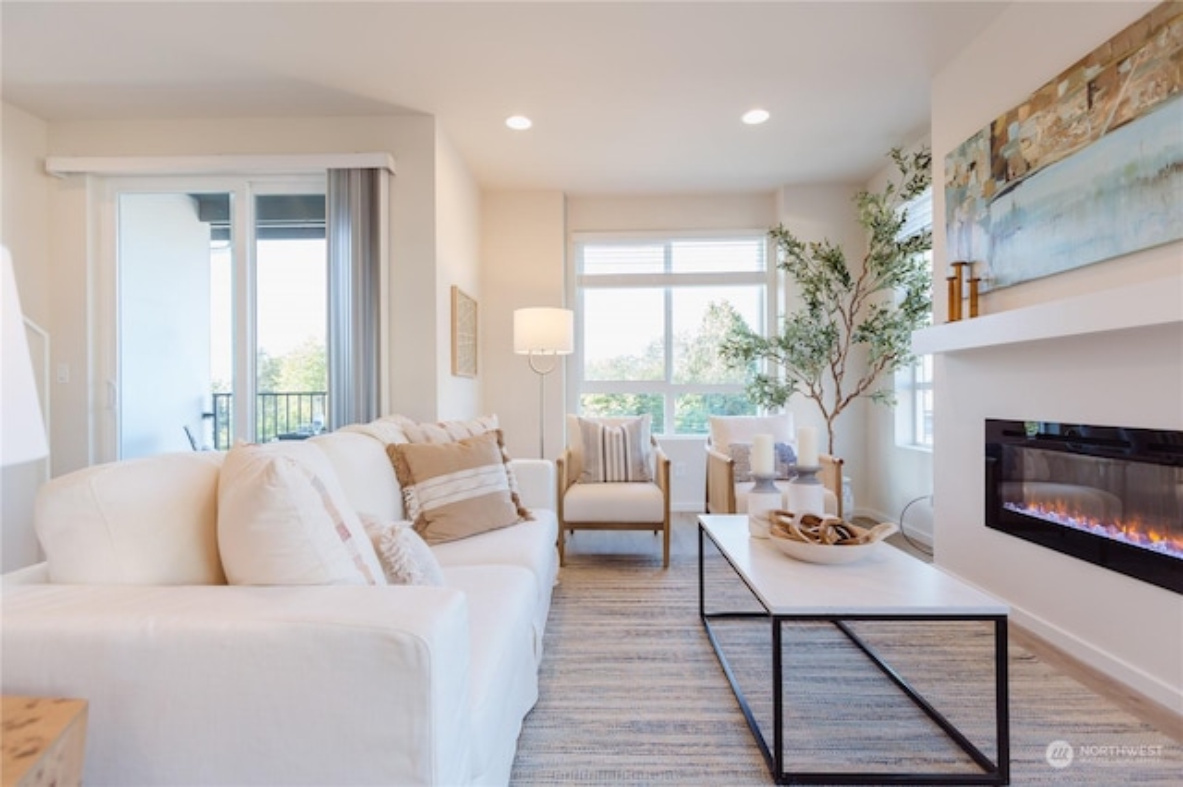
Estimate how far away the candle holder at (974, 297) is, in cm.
255.3
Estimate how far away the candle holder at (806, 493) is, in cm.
198.6
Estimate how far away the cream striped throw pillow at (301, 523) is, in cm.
102.9
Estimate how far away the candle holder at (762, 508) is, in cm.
211.3
